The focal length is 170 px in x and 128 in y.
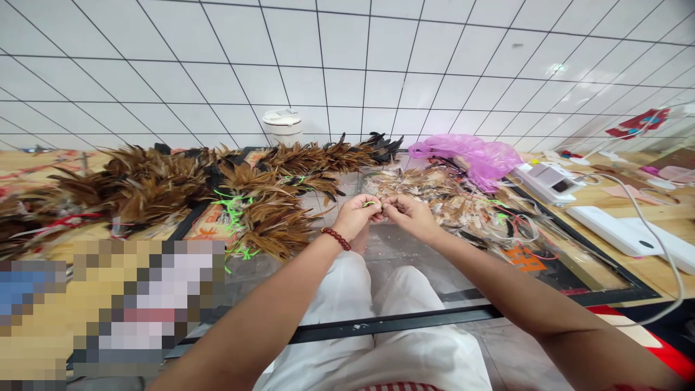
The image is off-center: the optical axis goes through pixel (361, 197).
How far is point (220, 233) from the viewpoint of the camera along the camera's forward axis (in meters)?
0.32

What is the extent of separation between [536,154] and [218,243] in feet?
3.52

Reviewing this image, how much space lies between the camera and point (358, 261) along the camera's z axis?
0.52 metres

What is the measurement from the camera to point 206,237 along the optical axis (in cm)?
31.7

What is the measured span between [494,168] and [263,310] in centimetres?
58.0

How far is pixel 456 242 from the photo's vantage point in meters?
0.27

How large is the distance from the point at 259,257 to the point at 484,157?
0.59 metres

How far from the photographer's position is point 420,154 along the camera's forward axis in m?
0.56

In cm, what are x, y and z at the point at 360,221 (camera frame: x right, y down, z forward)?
(-0.2, 5.2, 27.7)

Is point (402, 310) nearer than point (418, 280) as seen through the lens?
Yes

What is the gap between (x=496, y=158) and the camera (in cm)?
45.7

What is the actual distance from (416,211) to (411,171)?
8.36 inches

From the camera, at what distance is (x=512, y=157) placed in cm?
46.7

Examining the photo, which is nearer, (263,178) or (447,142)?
(263,178)

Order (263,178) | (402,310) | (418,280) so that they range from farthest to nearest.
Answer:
(418,280) > (402,310) > (263,178)

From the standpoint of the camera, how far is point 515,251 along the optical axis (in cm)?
32.6

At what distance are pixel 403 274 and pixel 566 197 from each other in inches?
20.69

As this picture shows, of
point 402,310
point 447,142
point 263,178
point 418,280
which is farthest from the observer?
point 418,280

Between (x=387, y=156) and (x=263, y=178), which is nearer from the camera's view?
(x=263, y=178)

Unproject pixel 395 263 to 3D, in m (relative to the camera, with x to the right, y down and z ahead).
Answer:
(0.208, 0.539, 1.060)

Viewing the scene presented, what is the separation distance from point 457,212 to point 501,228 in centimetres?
10.3

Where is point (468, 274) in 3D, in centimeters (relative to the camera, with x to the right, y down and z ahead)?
(16.1, 15.4, 25.9)

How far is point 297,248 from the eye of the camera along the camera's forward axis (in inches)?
11.87
